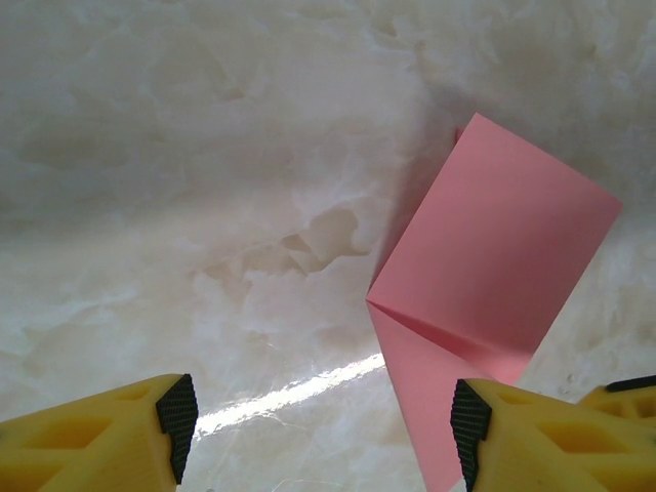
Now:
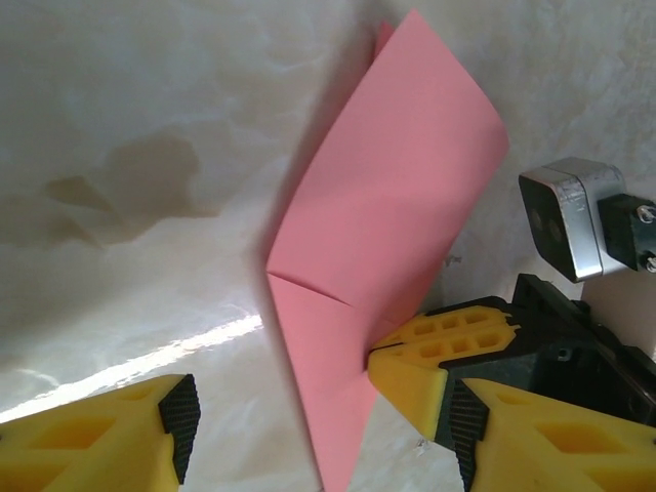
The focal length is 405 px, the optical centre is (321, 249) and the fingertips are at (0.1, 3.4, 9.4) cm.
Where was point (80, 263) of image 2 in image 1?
[293, 284]
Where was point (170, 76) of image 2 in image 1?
[341, 174]
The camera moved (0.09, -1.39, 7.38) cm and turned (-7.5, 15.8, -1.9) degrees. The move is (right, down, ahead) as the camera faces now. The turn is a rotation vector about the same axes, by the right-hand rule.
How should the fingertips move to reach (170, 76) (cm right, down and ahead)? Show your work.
Same point in image 1: (341, 174)
Lens distortion: small
Without the rotation = (341, 174) rotated by (7.5, -15.8, 1.9) degrees = (230, 113)
Disparity in x = 230 - 170 = 60 px
Pixels from centre = 230 - 321 = -91 px
Depth = (focal length * move right - pixels from centre * move ahead) / disparity = (405 * 0.09 - (-91) * 7.38) / 60 = (36.45 - (-671.58)) / 60 = 708.03 / 60 = 11.8 cm
Right of the camera = (x - centre x) * depth / focal length = (170 - 321) * 11.8 / 405 = -4.4 cm
Down from the camera = (y - centre y) * depth / focal length = (76 - 249) * 11.8 / 405 = -5.0 cm
Offset = (right, down, depth) - fingertips = (-4.4, -5.0, 11.8) - (0.1, 3.4, 9.4) = (-4.5, -8.4, 2.4) cm
Between the fingers? no
